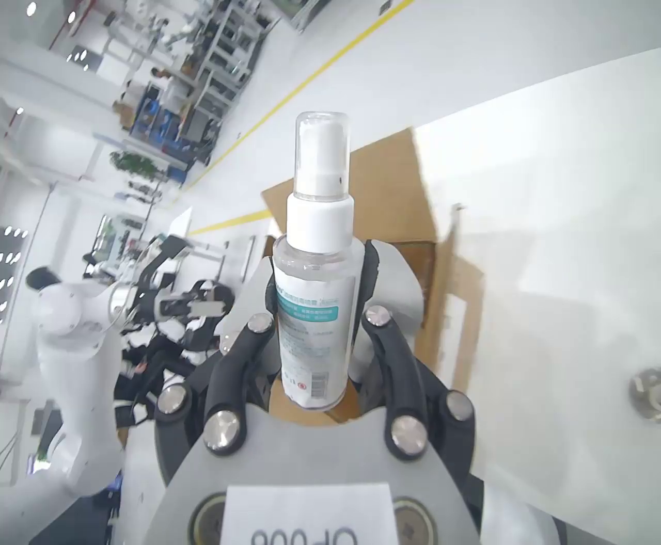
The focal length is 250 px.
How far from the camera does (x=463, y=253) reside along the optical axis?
1.298 ft

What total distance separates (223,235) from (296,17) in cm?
281.9

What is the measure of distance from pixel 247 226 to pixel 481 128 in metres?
2.488

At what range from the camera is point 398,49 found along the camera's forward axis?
1.605 meters

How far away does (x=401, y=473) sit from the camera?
5.0 centimetres

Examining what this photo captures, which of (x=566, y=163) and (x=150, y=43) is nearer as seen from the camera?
(x=566, y=163)

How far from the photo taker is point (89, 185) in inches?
216.35

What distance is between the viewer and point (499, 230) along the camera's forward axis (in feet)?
1.193

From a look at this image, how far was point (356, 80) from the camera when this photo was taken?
1.879 m

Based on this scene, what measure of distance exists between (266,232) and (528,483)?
2240mm

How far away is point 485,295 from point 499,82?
1252 mm

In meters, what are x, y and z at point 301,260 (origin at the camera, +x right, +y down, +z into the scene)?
(-0.008, 0.000, 0.096)

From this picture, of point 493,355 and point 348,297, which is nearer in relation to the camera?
point 348,297

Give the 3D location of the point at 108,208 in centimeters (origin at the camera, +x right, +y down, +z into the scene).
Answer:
(-520.1, -127.1, 579.3)

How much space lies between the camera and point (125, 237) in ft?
19.221

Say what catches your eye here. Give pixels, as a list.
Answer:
- clear spray bottle (315, 300)

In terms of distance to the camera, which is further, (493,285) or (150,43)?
(150,43)

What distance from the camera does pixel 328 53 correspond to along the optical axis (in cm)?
232.6
